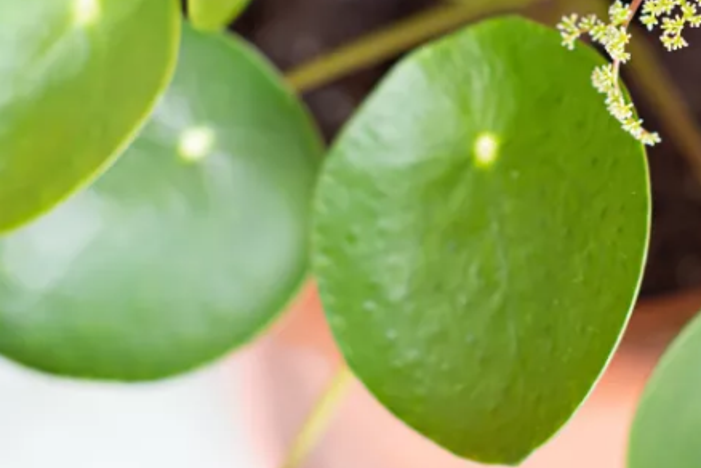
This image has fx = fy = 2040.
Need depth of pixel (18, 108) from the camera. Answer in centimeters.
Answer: 26.3 cm.
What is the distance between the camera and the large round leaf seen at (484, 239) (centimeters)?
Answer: 26.5 cm.
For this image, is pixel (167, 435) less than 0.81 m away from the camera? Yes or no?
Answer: Yes.
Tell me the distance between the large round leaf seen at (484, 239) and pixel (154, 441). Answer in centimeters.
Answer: 18.7 cm.
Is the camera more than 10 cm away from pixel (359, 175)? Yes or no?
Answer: Yes.
